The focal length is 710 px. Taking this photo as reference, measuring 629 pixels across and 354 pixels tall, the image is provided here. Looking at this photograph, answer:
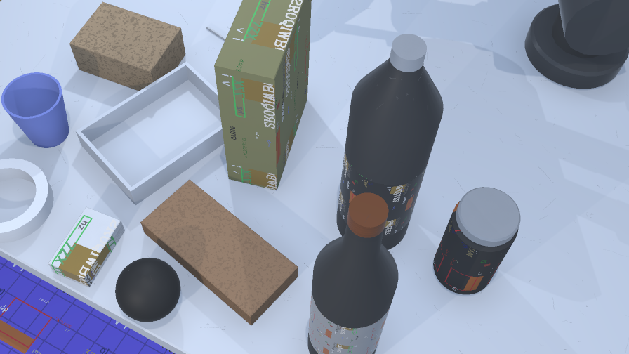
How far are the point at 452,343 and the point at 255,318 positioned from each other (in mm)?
221

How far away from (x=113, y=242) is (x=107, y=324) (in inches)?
32.11

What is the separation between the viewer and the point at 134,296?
746 millimetres

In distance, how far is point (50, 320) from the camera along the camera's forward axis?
62.18 inches

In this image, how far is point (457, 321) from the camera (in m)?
0.810

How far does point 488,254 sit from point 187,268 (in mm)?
340

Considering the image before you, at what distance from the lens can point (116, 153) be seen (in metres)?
0.911

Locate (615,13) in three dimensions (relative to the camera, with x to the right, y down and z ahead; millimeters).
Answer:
(374, -203, 888)

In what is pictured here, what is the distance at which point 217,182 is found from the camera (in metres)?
0.897

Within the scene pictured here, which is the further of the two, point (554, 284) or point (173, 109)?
point (173, 109)

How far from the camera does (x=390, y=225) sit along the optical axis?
79.9cm

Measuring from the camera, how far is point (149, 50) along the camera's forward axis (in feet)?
3.074

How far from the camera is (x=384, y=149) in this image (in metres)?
0.671

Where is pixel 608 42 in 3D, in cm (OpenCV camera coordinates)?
(38.3, -17.5, 93.1)

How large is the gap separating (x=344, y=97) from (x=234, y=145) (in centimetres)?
21.0

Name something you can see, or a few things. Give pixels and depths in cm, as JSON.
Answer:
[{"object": "bottle", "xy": [353, 284], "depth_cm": 59.6}, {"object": "box", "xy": [220, 251], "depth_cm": 81.5}]

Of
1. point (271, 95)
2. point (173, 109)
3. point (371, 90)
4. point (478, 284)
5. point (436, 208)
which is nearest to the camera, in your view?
point (371, 90)

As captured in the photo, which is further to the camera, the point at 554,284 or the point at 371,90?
the point at 554,284
